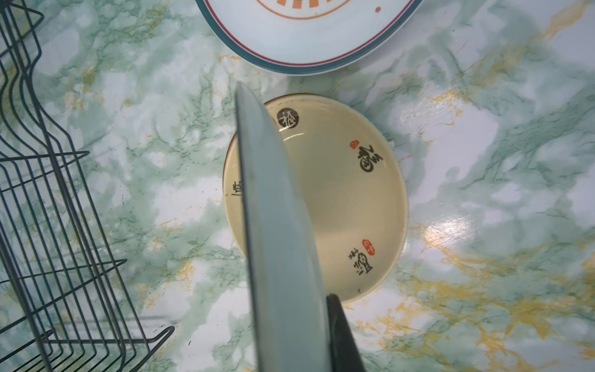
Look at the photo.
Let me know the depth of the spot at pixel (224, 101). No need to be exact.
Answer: ~23 cm
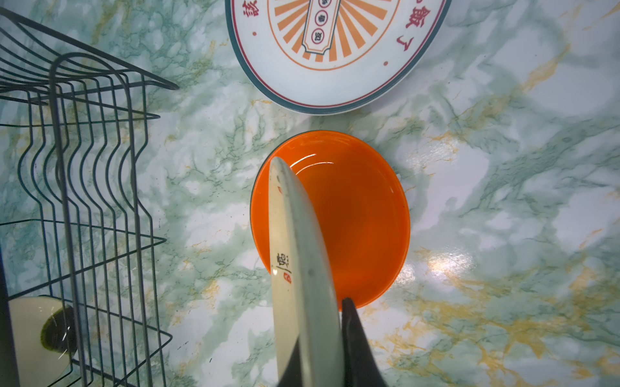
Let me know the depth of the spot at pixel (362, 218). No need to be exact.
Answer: ~19 cm
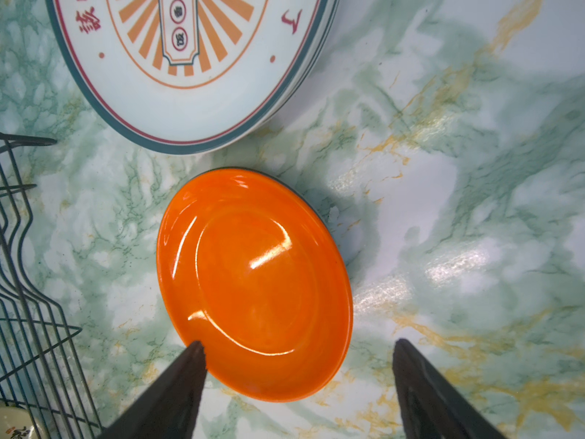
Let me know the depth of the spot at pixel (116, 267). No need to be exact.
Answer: ~25 cm
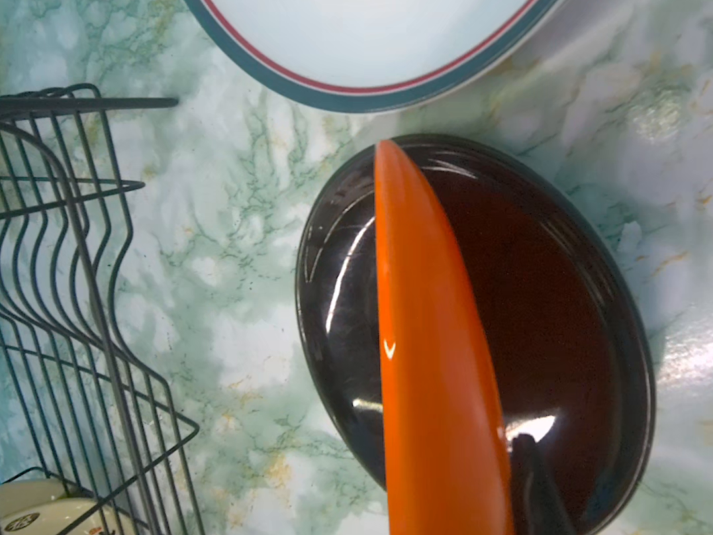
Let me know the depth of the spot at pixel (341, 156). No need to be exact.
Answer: ~20 cm
